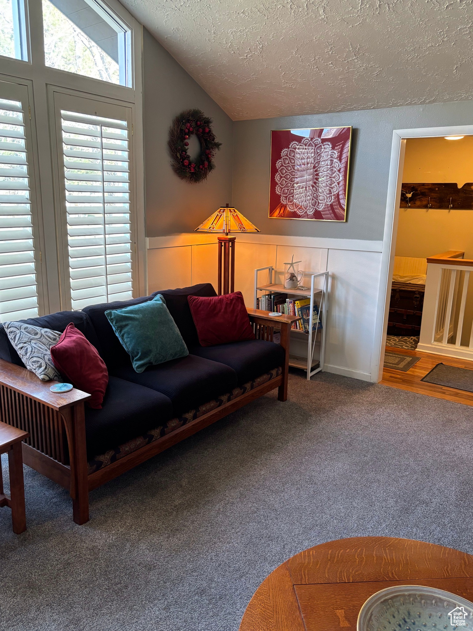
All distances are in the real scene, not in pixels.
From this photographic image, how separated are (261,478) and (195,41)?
3.07 m

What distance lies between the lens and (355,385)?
4.12 m

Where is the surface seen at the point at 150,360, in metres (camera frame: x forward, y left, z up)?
(2.97, 0.53, -0.28)

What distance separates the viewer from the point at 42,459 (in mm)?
2357

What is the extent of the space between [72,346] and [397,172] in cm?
281

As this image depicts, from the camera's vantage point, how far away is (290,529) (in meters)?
2.26

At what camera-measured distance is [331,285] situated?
430 centimetres

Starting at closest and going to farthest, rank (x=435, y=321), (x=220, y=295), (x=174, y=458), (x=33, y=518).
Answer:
(x=33, y=518) < (x=174, y=458) < (x=220, y=295) < (x=435, y=321)

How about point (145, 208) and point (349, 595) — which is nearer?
point (349, 595)

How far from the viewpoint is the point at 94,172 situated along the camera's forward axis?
3357mm

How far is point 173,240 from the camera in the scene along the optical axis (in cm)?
407

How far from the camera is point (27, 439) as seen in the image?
2426 mm

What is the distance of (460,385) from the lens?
4.18 m

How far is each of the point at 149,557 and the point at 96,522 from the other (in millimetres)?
364

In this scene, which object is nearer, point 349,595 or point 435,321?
point 349,595

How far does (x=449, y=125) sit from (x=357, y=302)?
1.51 meters

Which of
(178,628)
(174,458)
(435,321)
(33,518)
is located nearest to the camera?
(178,628)

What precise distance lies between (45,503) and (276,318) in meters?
1.95

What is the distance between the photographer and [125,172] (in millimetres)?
3557

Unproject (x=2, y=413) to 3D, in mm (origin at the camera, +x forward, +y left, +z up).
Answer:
(2549, 1235, -514)

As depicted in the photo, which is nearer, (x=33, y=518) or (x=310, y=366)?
(x=33, y=518)

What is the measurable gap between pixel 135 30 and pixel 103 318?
7.00 ft

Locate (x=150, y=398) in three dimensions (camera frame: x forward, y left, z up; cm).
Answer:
(257, 45, -44)
